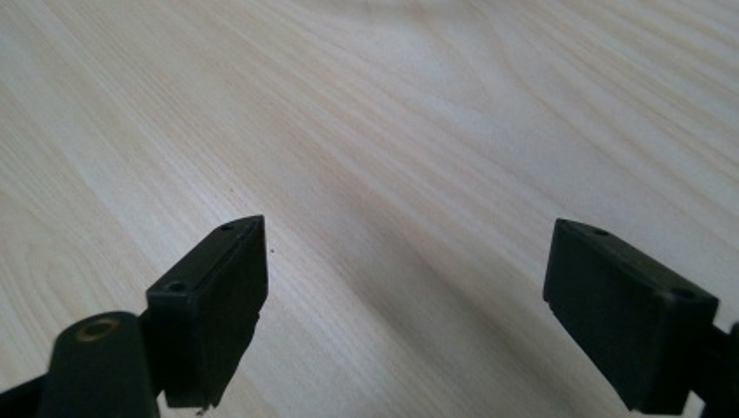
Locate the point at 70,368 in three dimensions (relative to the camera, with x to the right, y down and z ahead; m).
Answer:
(-0.042, 0.022, 0.053)

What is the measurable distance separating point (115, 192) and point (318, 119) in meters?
0.093

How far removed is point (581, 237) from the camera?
0.267ft

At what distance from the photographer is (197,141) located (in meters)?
0.157

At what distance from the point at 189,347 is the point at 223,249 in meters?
0.020

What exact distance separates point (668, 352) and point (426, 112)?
0.336 feet

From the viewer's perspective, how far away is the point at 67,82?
0.175 m

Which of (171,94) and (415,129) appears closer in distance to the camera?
(415,129)

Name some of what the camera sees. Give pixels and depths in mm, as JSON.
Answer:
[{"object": "bare table", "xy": [393, 122], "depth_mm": 143}]

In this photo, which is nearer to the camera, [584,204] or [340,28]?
[584,204]

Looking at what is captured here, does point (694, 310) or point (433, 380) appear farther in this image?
point (433, 380)

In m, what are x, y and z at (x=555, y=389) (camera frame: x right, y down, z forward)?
(0.059, 0.057, 0.118)

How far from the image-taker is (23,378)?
0.152 m

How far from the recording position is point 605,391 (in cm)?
11.6

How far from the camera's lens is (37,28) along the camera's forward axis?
185mm

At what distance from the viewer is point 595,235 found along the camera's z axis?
8.1cm

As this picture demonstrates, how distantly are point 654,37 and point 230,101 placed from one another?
0.159 metres

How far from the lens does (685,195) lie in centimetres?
12.0
